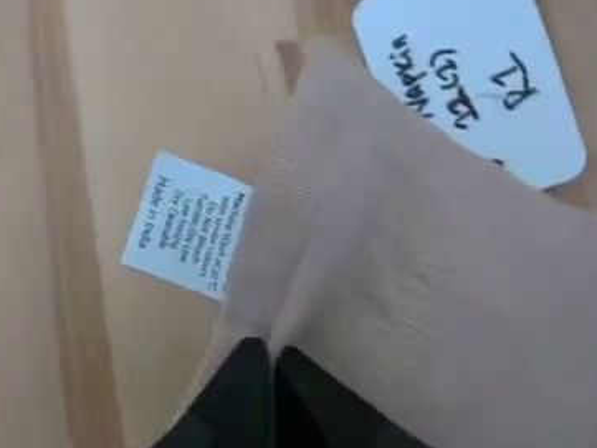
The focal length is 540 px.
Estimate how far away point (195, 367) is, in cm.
10.1
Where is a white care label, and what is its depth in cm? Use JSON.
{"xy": [187, 224], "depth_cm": 10.2}
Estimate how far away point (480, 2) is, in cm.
10.4
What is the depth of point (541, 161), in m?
0.100
